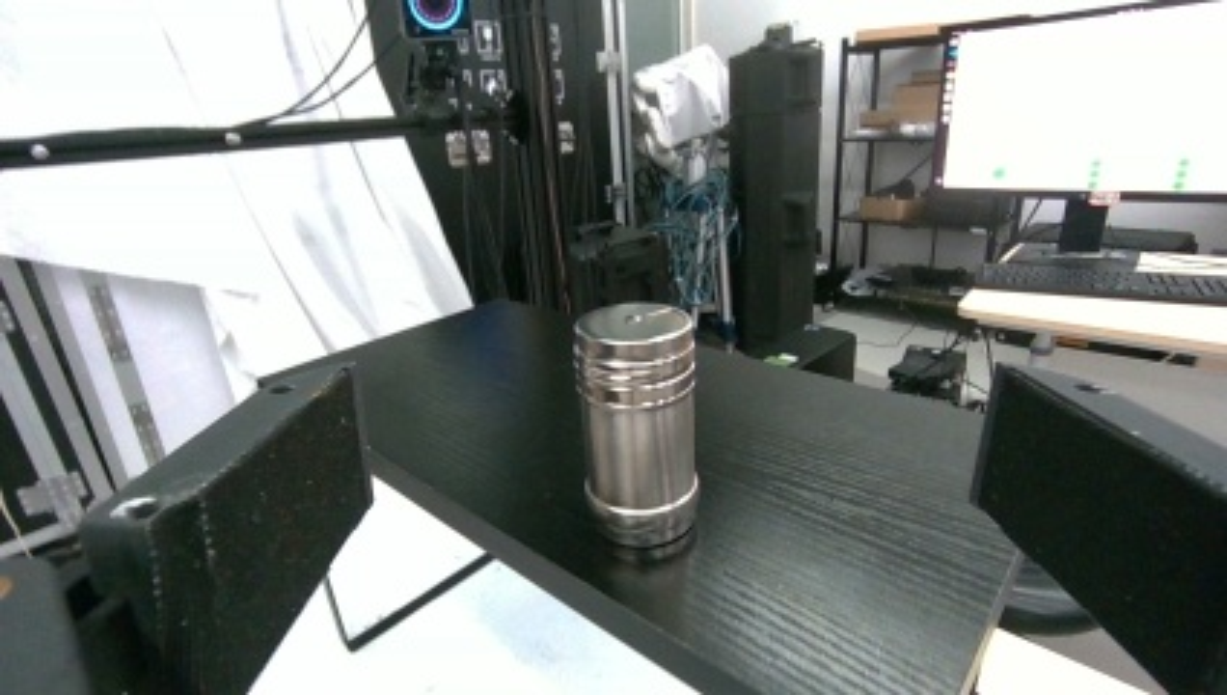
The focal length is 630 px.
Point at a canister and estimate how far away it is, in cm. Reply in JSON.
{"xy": [638, 430], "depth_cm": 20.7}
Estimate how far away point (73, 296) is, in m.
1.516
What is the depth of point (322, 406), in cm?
8.0
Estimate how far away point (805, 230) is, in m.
2.506
